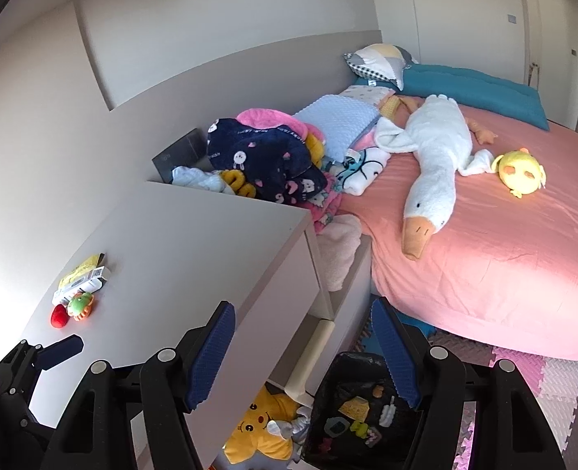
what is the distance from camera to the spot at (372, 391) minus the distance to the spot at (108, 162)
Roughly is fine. by 23 centimetres
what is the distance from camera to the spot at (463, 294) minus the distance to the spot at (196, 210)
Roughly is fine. by 20 centimetres
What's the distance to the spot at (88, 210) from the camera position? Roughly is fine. Roughly 46 centimetres from the viewpoint.
